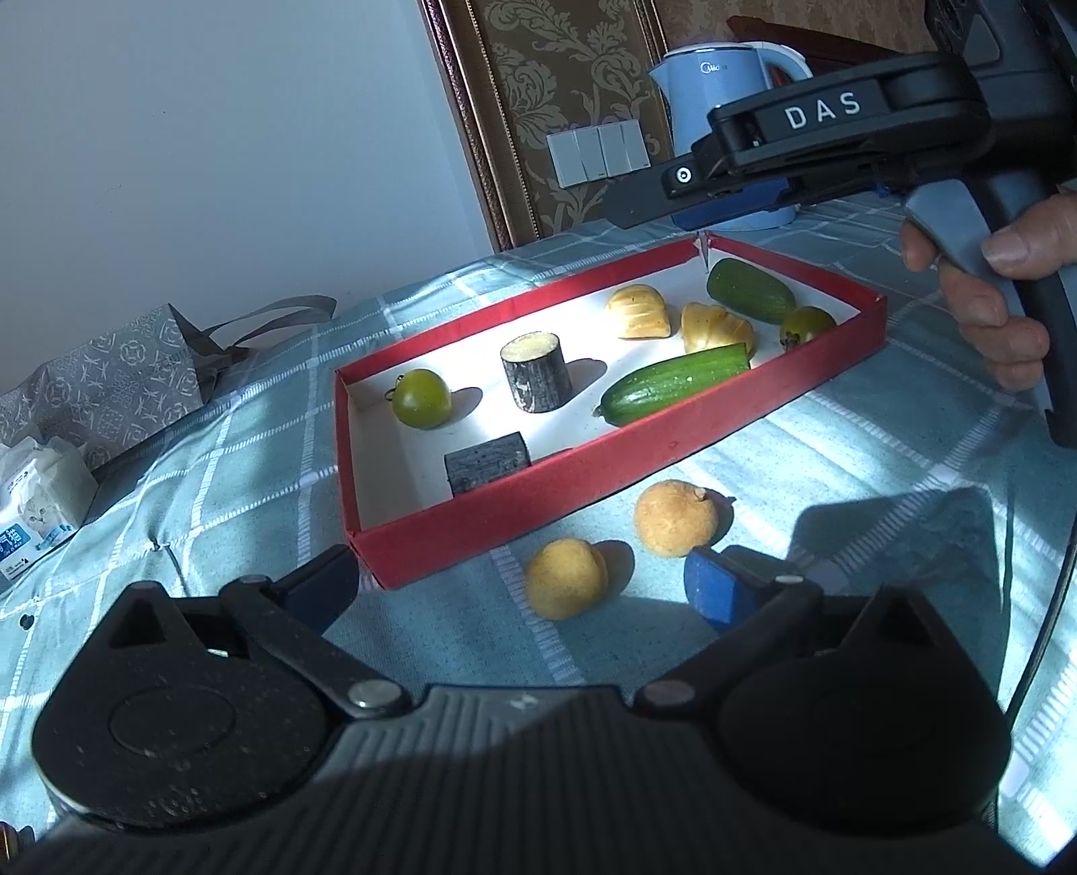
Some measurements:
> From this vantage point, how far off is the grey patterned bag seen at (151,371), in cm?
41.4 cm.
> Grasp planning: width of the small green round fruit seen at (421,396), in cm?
3.4 cm.
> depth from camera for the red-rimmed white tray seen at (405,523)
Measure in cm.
17.8 cm.
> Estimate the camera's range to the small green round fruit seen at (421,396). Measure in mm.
277 mm.
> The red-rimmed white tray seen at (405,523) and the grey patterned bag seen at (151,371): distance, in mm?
426 mm.
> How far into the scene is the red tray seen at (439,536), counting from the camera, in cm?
18.7 cm.
